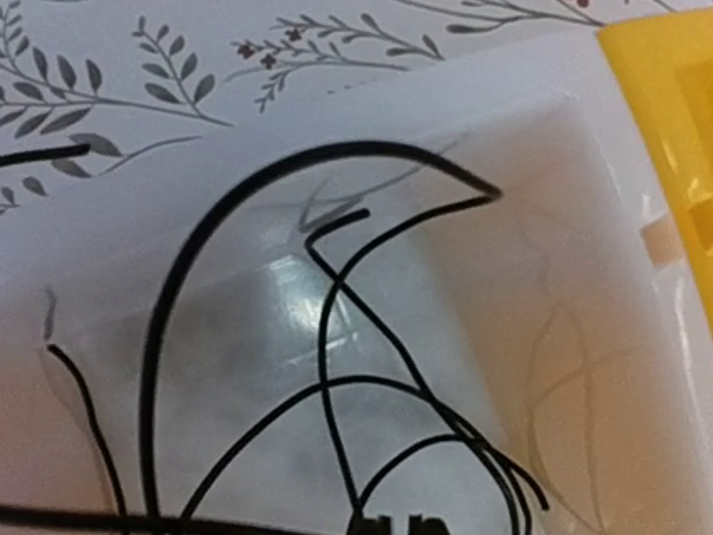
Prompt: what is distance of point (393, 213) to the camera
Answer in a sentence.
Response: Point (393, 213) sits about 14.3cm away.

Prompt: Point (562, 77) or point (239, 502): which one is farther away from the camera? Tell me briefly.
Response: Point (239, 502), I'd say.

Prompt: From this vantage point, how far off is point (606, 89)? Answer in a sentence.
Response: The camera is 7.6cm from point (606, 89).

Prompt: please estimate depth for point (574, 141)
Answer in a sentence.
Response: Point (574, 141) sits about 7.6cm away.

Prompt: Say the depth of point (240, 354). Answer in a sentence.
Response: The depth is 13.7cm.

